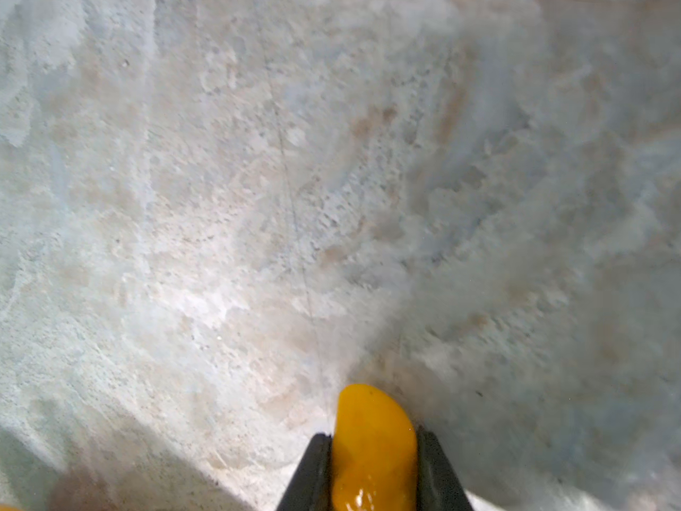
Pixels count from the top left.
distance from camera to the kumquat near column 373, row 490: 7.7cm
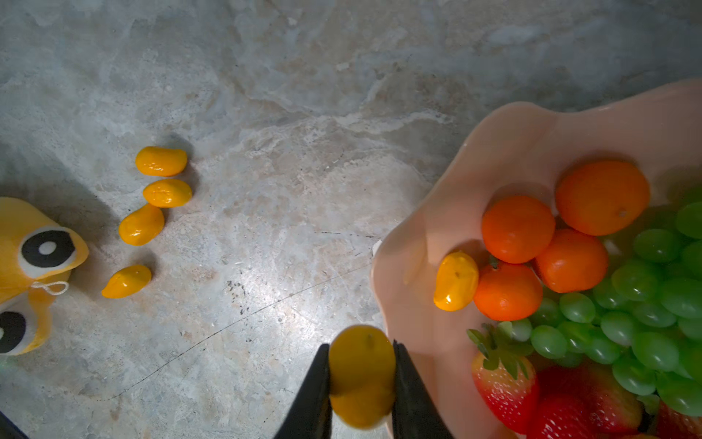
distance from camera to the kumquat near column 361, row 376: 7.6cm
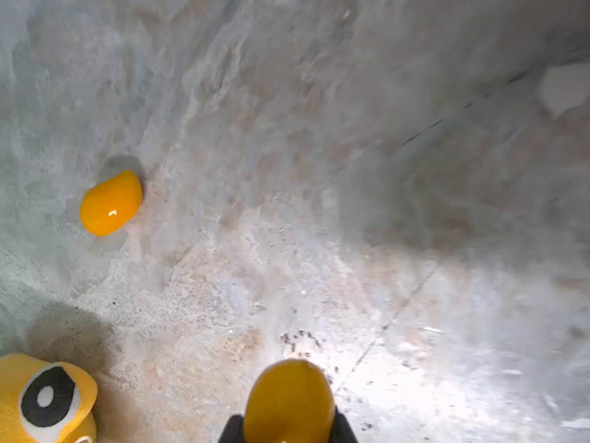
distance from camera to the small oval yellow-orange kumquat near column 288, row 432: 7.8cm
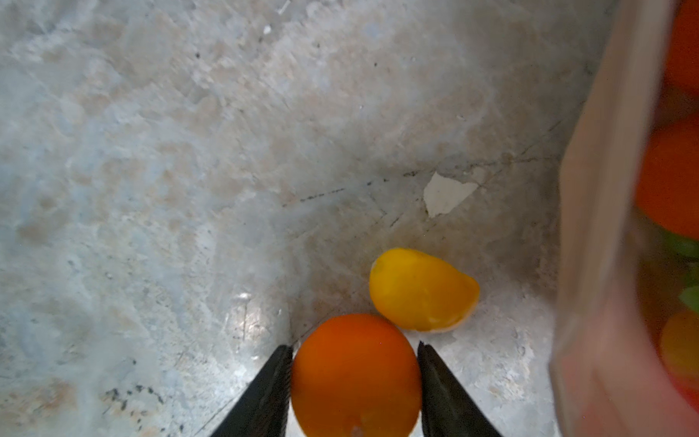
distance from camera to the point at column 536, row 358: 11.5cm
